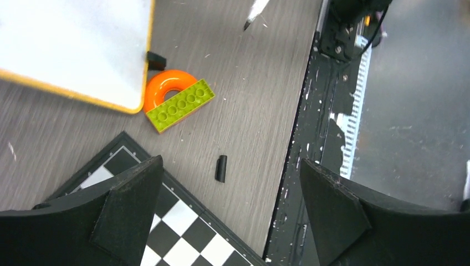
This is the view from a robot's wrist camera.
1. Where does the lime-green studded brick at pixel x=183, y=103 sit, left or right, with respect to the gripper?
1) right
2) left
2)
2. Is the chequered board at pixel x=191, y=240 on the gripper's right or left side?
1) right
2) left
2)
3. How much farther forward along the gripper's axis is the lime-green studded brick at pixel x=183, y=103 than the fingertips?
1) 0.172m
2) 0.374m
1)
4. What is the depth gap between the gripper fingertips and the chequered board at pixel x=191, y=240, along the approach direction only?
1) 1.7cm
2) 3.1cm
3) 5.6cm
1)
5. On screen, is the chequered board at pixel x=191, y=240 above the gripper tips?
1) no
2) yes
1)
